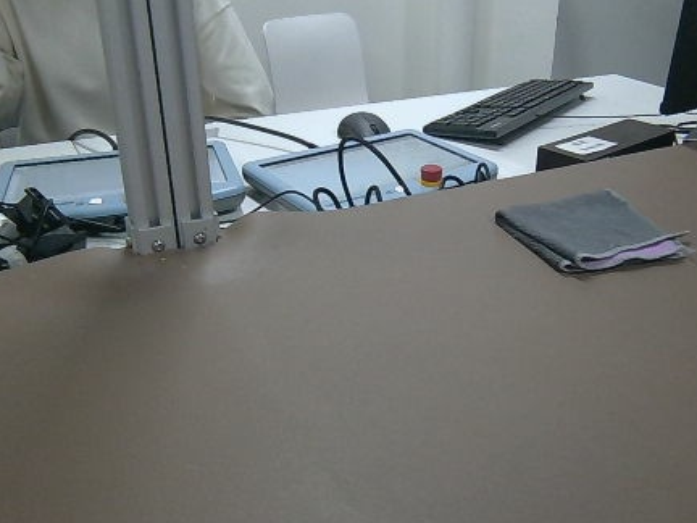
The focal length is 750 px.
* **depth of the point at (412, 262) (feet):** 2.0
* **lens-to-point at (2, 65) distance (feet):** 4.4
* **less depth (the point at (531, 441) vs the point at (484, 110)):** point at (531, 441)
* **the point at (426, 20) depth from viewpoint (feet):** 9.2
